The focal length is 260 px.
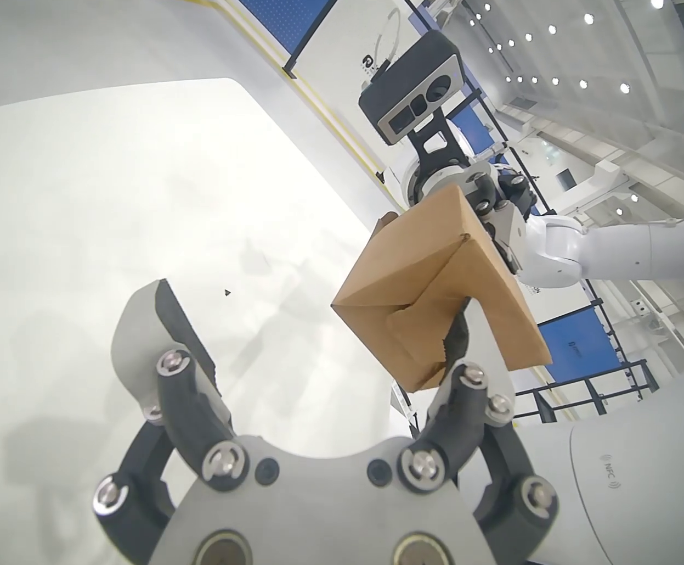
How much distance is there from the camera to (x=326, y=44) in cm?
236.1

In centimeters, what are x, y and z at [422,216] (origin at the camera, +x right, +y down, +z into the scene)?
(4.6, -3.8, 15.4)

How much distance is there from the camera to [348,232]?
585 millimetres

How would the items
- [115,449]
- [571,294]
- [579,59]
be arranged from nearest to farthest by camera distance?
[115,449] → [571,294] → [579,59]

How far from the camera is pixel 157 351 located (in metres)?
0.077

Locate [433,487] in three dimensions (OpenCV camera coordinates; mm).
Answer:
(19, 42, 52)

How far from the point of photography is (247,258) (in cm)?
34.4

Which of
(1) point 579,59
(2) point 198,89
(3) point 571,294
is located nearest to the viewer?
(2) point 198,89

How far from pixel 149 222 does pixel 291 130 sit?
2.084m

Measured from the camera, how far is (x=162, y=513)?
0.188ft

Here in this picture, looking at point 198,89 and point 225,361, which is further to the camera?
point 198,89

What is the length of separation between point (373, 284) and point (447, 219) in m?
0.047

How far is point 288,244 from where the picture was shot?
0.418 m

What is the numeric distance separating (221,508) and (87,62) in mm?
1719

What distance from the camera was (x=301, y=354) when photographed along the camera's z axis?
33.8 centimetres

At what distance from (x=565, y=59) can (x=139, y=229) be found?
7016mm

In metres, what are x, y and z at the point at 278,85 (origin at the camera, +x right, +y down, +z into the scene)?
(-0.562, -1.746, 2.266)

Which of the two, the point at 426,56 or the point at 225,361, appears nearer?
the point at 426,56

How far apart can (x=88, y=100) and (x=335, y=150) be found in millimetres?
2490

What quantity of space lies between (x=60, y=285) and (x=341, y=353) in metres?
0.327

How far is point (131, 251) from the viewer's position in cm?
24.0

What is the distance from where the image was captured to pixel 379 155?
287.7 centimetres

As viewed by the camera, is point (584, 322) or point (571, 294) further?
point (571, 294)
